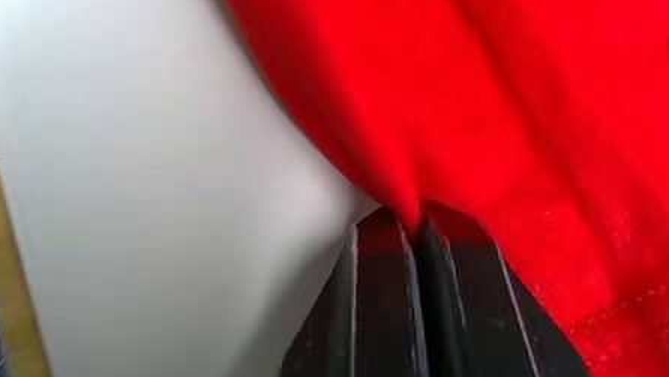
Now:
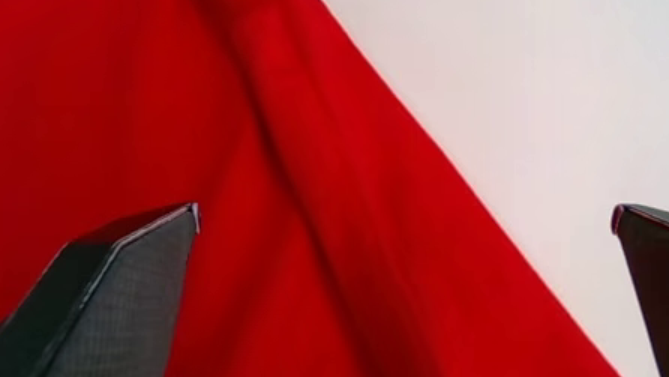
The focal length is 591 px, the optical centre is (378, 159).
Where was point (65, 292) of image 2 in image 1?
on the gripper
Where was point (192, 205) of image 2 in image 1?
on the gripper
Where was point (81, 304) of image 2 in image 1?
on the gripper
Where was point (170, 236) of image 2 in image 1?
on the gripper
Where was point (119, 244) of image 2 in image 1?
on the gripper
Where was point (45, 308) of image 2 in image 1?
on the gripper
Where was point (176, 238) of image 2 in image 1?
on the gripper
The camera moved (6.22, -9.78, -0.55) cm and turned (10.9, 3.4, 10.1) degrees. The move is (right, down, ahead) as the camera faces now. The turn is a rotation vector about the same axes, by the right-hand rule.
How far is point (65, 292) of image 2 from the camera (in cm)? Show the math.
In image 1: it moves with the camera, so can't triangulate
Depth by eye ≈ 6.6 cm
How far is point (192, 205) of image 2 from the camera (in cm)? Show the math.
In image 1: it moves with the camera, so can't triangulate
Depth by eye ≈ 10.1 cm
